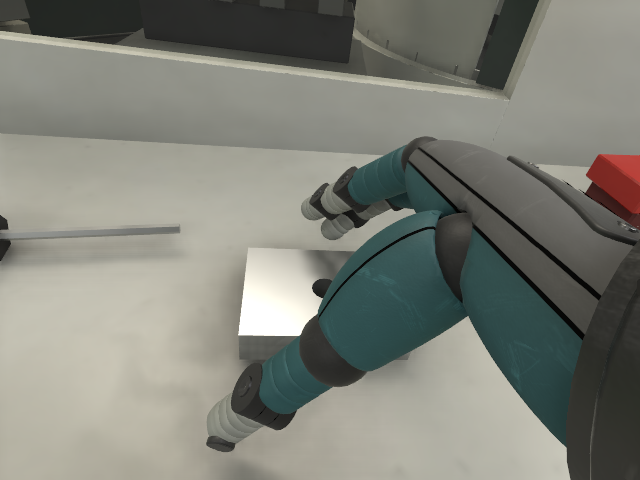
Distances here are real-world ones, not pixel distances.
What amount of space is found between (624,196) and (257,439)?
0.223m

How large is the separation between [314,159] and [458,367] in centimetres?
18.1

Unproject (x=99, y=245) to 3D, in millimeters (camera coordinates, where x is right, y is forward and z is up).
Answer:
(-112, 199, -3)

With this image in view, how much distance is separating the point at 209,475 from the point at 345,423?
1.91 inches

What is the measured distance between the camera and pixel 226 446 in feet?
0.373

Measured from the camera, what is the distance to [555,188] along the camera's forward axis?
7.2 centimetres

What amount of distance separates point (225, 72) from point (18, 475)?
14.89 inches

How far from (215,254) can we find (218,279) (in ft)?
0.060

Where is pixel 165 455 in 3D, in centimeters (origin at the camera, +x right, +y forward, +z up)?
(-5.0, 12.8, -7.0)

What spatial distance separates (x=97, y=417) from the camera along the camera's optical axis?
0.135 metres

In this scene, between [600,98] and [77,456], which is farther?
[600,98]

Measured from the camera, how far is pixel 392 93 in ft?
1.361

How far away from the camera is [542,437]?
147 mm

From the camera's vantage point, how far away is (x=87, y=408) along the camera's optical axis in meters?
0.137

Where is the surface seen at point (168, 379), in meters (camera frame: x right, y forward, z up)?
(-0.057, 0.148, -0.053)

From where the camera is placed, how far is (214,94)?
0.423 metres

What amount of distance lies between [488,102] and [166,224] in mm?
365

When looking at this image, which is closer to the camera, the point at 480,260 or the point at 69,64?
the point at 480,260

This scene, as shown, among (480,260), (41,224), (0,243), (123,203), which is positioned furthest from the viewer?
(123,203)

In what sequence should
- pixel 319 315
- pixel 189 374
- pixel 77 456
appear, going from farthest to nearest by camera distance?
pixel 189 374 > pixel 77 456 > pixel 319 315

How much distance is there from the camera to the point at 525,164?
0.083 metres

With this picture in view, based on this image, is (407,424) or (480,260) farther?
(407,424)

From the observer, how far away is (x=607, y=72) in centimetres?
39.4
